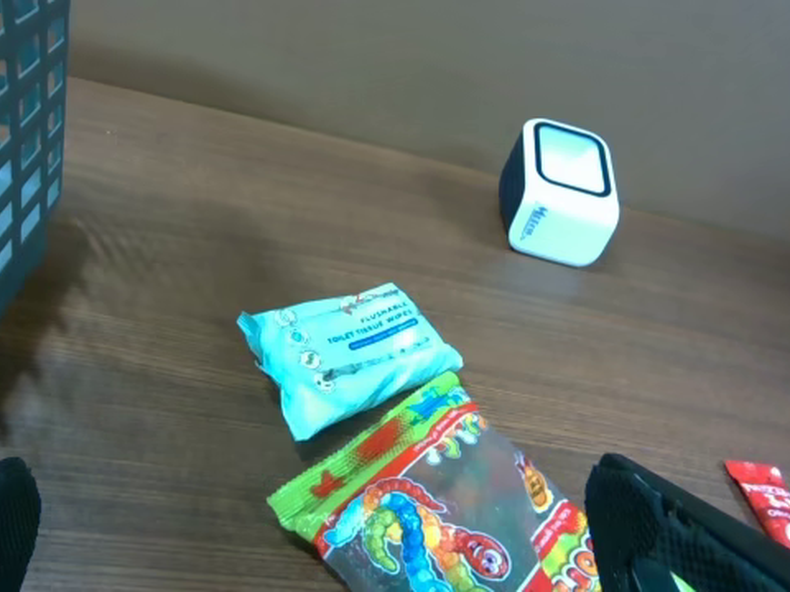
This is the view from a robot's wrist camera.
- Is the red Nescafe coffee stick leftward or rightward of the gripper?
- Right
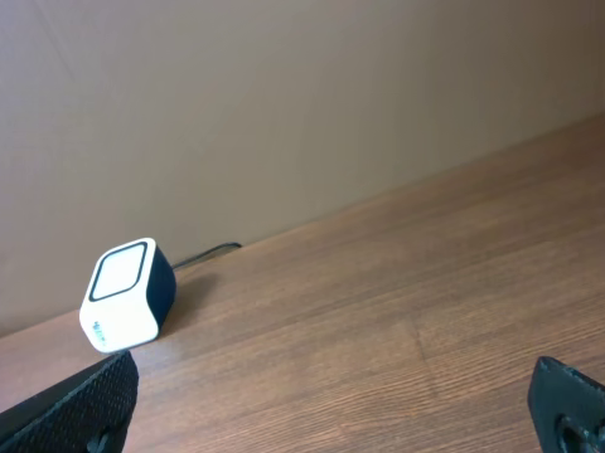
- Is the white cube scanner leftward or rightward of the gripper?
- Left
